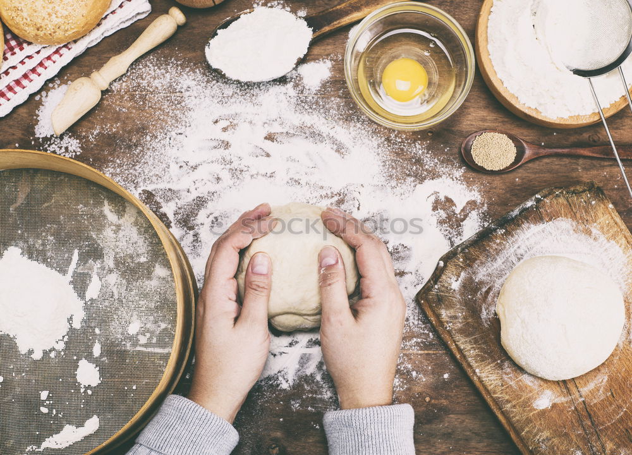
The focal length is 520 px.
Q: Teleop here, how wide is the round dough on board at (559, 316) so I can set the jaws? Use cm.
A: 10.5
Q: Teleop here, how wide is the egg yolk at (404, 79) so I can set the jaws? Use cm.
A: 4.0
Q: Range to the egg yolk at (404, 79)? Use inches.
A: 18.5
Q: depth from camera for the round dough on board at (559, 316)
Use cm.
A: 42.6
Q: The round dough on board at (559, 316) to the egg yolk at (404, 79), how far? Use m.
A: 0.244
